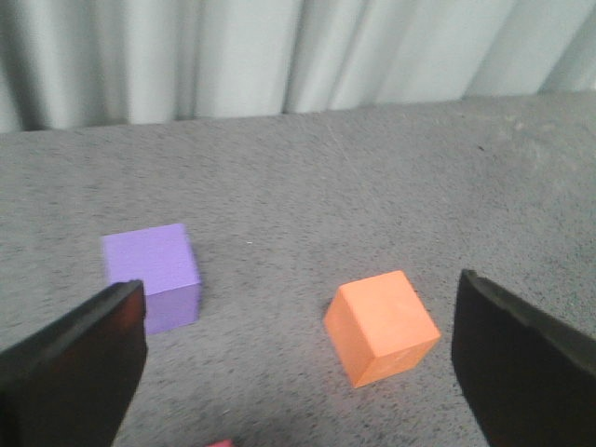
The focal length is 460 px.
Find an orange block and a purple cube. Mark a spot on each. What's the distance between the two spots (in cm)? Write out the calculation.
Orange block: at (382, 330), depth ≈ 34.1 cm
Purple cube: at (155, 256), depth ≈ 35.0 cm
Difference across the image ≈ 17.9 cm
Depth difference = 35.0 - 34.1 = 0.9 cm
Distance = √(difference across the image² + depth difference²) = √(17.9² + 0.9²) = 17.9 cm
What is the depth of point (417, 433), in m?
0.353
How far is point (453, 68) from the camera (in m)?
0.674
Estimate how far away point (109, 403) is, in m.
0.083
